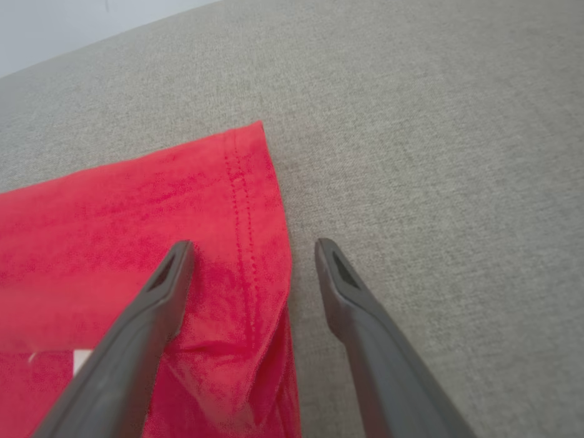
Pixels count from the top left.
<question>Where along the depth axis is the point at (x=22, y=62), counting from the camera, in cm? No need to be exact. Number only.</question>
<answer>44</answer>
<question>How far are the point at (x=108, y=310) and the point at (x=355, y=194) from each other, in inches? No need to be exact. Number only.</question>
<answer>4</answer>
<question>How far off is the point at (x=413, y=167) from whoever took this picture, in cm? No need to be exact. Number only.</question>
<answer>13</answer>
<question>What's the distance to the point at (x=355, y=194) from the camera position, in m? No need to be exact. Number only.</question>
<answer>0.13</answer>
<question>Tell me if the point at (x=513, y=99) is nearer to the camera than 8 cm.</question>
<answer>no</answer>
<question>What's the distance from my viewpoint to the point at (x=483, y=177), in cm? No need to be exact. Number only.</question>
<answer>12</answer>
